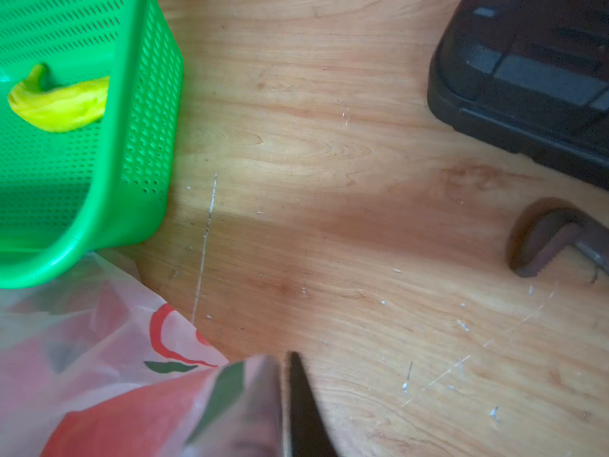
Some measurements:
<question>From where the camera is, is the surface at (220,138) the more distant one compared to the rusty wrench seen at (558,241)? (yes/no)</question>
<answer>yes</answer>
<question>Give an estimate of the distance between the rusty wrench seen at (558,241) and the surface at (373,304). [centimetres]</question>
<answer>Around 11.6 cm, point to point.</answer>
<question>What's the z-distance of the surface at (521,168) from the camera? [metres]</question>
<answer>Approximately 0.192 m.</answer>
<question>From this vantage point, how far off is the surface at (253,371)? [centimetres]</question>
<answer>I'd say 9.0 cm.</answer>
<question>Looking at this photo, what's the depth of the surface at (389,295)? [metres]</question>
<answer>0.192 m or so.</answer>
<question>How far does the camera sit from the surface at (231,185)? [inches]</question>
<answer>Somewhere near 8.9 in.</answer>
